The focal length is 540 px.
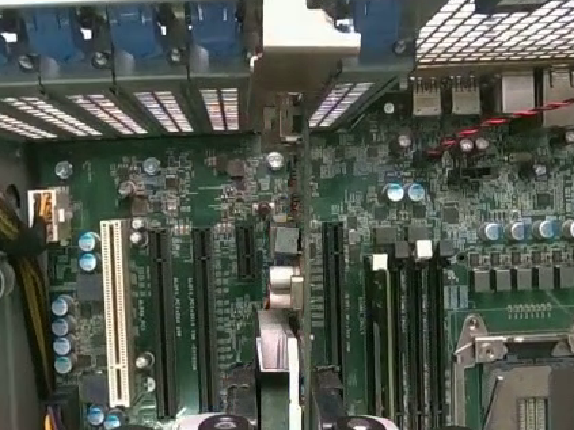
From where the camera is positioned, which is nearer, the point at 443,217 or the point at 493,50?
the point at 493,50

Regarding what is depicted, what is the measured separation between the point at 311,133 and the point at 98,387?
0.515 feet

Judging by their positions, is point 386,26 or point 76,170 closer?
point 386,26

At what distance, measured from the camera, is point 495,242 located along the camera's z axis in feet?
0.86

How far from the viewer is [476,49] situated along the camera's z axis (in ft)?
0.67

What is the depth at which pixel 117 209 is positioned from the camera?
249 millimetres

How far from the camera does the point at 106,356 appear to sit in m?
0.25

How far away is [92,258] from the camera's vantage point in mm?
241

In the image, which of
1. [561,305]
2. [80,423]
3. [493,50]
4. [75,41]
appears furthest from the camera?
[561,305]

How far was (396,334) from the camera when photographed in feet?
0.84

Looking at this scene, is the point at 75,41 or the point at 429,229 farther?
the point at 429,229

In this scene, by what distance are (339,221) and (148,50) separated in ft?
0.44

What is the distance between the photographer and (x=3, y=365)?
21.2 centimetres

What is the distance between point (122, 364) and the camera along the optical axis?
0.23m

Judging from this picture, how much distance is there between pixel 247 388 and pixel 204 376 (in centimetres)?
12.6

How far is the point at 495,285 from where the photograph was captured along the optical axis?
25.8cm

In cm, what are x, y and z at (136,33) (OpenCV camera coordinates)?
(-3.8, -4.5, 13.1)

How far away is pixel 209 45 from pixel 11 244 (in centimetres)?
10.5

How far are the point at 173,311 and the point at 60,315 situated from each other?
0.05 m

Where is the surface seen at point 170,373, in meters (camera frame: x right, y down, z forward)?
(-0.055, 0.075, 0.246)

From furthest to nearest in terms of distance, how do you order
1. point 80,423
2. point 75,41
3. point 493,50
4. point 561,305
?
1. point 561,305
2. point 80,423
3. point 493,50
4. point 75,41

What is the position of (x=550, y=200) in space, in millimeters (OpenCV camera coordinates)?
(127, -7, 266)

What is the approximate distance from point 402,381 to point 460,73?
0.471 ft
